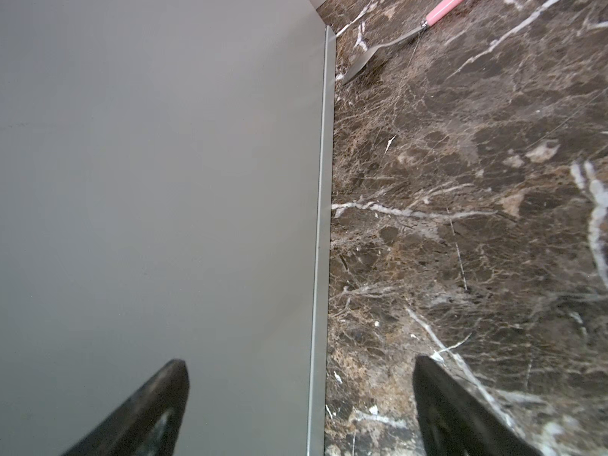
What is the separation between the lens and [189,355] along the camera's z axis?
0.143 metres

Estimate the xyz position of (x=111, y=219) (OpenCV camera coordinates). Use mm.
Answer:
(-94, -4, 123)

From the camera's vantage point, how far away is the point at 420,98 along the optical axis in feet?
0.780

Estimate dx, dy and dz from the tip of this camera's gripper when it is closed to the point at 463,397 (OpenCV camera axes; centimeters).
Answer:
(4.7, -0.6, -2.3)

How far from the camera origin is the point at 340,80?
314 mm

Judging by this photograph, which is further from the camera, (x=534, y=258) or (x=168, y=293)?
(x=534, y=258)

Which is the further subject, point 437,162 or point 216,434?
point 437,162

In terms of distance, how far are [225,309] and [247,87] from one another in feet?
0.532

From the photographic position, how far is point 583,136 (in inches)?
6.26

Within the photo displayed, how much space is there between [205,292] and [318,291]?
11.4cm

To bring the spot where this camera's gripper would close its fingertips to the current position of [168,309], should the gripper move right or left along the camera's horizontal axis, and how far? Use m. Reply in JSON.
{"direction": "left", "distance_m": 0.071}

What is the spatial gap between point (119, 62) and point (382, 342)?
24.4 centimetres

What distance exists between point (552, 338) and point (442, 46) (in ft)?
0.767

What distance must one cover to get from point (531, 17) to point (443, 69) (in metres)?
0.061

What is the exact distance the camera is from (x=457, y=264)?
0.608 feet

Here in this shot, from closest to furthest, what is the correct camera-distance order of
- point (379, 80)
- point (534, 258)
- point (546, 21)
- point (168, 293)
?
point (168, 293) → point (534, 258) → point (546, 21) → point (379, 80)

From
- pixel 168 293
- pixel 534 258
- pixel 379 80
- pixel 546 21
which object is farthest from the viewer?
pixel 379 80

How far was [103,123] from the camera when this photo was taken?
12.5 cm

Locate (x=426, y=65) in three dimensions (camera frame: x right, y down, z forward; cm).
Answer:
(11.5, -14.3, 24.2)

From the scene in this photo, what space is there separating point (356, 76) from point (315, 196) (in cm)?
14.8

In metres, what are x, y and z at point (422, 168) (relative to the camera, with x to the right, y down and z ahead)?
(0.101, -0.048, 0.219)

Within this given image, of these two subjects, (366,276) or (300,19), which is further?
(300,19)

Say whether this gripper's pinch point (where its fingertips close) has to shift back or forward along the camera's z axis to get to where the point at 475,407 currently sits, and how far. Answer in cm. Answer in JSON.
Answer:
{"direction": "back", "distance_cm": 2.5}

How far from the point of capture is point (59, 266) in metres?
0.107

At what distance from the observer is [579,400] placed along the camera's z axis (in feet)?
0.442

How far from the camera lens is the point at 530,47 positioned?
19.0cm

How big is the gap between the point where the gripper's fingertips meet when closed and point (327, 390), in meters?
0.155
